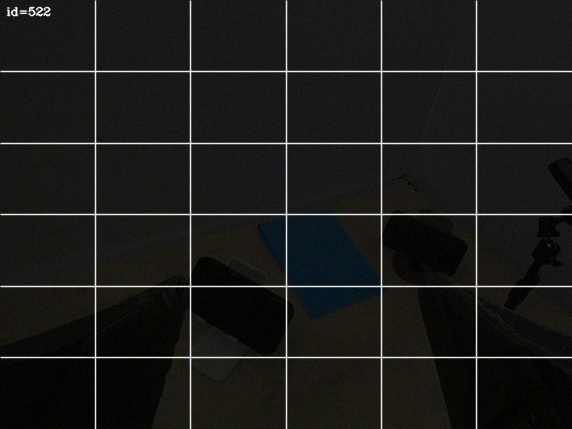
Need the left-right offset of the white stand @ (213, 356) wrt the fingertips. 16 centimetres left
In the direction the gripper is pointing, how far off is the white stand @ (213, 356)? 14 centimetres
